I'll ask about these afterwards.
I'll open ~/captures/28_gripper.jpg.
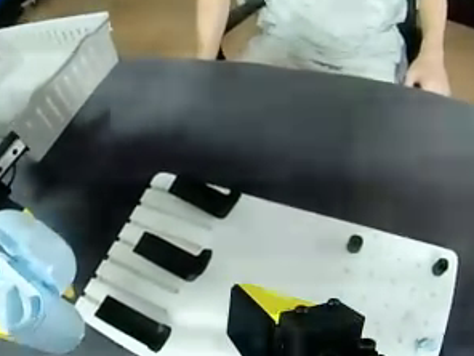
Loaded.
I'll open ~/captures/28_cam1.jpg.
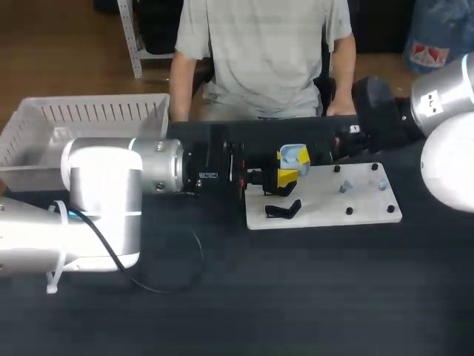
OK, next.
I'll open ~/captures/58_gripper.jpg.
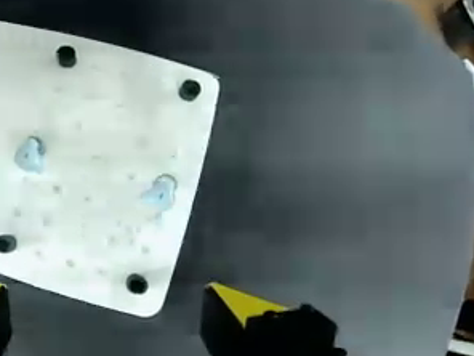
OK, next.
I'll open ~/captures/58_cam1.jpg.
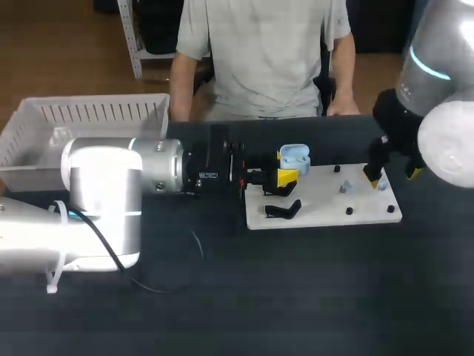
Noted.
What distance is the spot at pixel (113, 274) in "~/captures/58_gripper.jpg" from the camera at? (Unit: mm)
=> 182 mm
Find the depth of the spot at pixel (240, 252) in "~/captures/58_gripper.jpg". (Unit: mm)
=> 221 mm
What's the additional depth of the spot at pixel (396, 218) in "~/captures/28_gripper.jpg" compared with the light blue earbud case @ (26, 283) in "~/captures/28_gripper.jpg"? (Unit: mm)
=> 170 mm
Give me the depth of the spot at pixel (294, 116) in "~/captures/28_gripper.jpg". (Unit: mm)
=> 356 mm
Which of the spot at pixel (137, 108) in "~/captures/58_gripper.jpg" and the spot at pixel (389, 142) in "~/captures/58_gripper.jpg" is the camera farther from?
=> the spot at pixel (389, 142) in "~/captures/58_gripper.jpg"
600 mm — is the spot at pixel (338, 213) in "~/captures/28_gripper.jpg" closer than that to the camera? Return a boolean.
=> true
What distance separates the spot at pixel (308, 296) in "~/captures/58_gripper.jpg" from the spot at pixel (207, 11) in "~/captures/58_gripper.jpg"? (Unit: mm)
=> 220 mm
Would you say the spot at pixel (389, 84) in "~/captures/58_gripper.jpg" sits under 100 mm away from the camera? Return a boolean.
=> false
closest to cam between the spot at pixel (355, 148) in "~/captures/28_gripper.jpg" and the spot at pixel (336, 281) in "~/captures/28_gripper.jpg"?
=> the spot at pixel (336, 281) in "~/captures/28_gripper.jpg"
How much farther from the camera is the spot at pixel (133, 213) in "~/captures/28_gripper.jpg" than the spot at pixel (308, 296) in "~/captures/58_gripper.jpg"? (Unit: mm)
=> 67 mm
